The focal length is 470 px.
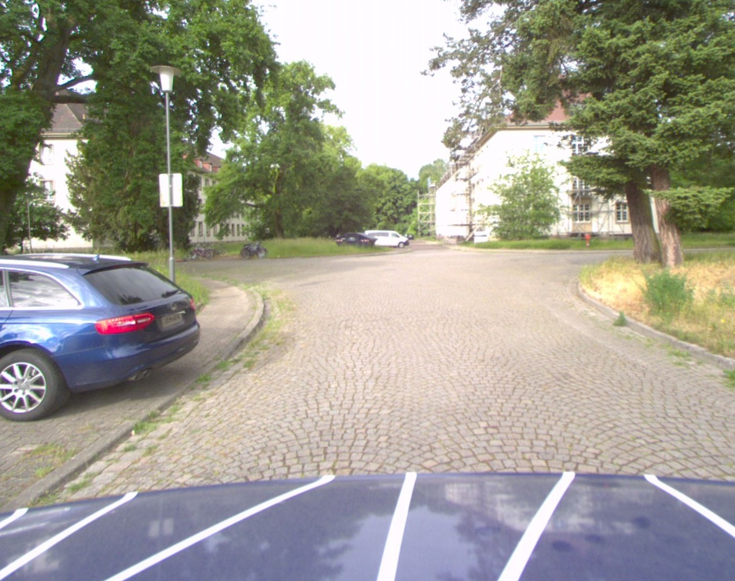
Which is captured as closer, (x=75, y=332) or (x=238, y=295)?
(x=75, y=332)

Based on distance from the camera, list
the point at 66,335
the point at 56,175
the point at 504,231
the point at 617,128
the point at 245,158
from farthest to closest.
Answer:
1. the point at 245,158
2. the point at 56,175
3. the point at 504,231
4. the point at 617,128
5. the point at 66,335

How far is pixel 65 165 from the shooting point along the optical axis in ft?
155

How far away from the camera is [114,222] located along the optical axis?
3682cm

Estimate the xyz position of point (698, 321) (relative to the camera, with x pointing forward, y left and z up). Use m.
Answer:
(6.66, -5.00, -0.48)

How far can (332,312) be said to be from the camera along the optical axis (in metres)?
10.6

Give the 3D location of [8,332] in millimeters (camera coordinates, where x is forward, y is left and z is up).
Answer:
(4487, 3108, -340)

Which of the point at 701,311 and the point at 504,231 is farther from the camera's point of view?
the point at 504,231

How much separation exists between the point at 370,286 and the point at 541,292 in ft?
16.8

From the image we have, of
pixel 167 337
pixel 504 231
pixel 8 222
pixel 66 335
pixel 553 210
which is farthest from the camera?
pixel 504 231

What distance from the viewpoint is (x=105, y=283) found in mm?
4981

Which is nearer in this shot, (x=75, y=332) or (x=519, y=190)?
(x=75, y=332)

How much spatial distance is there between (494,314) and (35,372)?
24.3 feet

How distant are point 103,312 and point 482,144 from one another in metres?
53.0

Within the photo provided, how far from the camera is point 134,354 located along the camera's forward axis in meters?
4.67

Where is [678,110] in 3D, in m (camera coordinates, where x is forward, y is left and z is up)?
(10.05, -7.42, 4.25)

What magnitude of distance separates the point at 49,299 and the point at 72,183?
40985 mm

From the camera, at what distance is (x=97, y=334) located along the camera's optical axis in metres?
4.51

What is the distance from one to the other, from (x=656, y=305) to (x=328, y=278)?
12.8 m

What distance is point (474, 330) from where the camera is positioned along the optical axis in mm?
8007

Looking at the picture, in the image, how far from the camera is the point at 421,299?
11537 millimetres

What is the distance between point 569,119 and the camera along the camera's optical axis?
477 inches

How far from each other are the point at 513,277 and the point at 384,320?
8.47 meters
